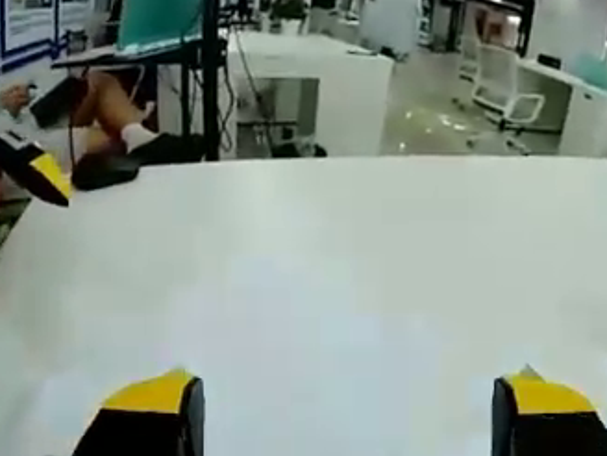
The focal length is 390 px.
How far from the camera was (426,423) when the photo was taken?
8.51 inches

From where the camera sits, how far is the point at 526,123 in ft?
8.838

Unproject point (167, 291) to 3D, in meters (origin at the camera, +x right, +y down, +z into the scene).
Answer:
(-0.115, 0.054, 0.312)

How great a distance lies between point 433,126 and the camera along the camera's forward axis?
3552 mm

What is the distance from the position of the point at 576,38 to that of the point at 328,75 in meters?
4.762

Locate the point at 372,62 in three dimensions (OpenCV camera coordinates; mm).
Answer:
(332, -822, 1789)

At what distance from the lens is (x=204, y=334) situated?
0.909 ft

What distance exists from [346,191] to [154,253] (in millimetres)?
247

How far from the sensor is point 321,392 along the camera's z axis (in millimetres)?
239

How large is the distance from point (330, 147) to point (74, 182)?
1.705 metres

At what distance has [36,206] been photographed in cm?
41.1

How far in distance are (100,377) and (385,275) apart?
9.96 inches

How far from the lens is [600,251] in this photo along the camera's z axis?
38.6 cm

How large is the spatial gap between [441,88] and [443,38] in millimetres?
850

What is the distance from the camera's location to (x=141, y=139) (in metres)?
1.161

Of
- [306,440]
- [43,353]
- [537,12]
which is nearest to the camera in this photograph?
[306,440]

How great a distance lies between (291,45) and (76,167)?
1.992m

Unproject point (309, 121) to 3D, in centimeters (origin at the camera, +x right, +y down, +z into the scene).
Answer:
(2.9, -57.1, 204.3)

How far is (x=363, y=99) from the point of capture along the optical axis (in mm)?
1903

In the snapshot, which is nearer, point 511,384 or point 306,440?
point 511,384

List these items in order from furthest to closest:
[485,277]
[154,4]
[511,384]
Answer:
1. [154,4]
2. [485,277]
3. [511,384]

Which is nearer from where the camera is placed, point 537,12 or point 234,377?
point 234,377

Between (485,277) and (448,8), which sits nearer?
(485,277)
